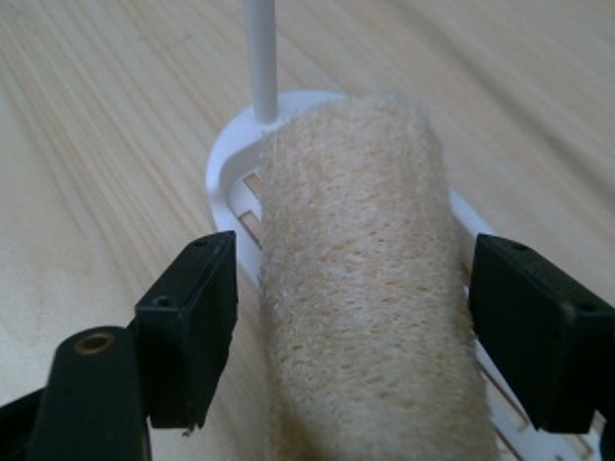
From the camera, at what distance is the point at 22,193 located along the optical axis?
0.14m

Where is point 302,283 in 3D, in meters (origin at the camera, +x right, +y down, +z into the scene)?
(-0.001, 0.011, 0.087)

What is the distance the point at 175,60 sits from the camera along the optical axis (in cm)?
16.5

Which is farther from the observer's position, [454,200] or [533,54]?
[533,54]

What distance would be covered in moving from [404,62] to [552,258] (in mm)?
95

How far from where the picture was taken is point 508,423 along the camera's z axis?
4.54 inches

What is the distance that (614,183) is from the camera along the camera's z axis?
0.15 m

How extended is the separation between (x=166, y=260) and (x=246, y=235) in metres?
0.03

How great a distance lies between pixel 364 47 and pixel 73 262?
13.7cm

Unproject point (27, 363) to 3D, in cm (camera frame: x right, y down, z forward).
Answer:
(-7.9, 3.8, 11.7)

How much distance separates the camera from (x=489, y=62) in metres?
0.17

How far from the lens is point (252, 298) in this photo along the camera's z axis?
12.8 centimetres

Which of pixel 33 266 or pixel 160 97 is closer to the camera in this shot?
pixel 33 266

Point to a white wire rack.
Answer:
(233, 160)

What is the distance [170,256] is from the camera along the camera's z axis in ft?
0.43

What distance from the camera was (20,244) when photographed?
13.1 centimetres

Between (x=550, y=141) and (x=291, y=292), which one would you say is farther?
(x=550, y=141)

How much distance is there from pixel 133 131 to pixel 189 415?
11.3 cm
